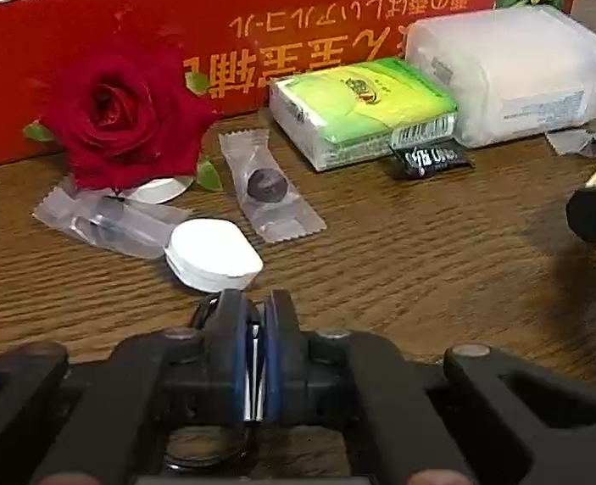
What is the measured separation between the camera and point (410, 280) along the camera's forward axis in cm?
20.8

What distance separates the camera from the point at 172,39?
0.232 m

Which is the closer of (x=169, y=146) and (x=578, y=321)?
(x=578, y=321)

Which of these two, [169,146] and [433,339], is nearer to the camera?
[433,339]

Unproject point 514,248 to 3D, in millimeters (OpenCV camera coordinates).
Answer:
(79, 4, 222)

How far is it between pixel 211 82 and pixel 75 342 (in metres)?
0.126

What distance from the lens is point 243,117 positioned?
0.892ft

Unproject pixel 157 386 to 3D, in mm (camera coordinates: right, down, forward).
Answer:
(-19, 21, 86)

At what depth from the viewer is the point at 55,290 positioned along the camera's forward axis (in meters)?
0.194

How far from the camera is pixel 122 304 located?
19.2cm

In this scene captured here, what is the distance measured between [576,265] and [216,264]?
0.129 m

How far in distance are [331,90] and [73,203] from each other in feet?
0.374

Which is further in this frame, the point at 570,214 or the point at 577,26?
the point at 577,26

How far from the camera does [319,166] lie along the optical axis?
243mm

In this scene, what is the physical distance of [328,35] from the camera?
26.3cm

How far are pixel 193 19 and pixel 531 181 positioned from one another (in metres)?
0.152

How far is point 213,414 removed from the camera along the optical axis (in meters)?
0.099

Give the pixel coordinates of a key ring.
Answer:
(200, 315)
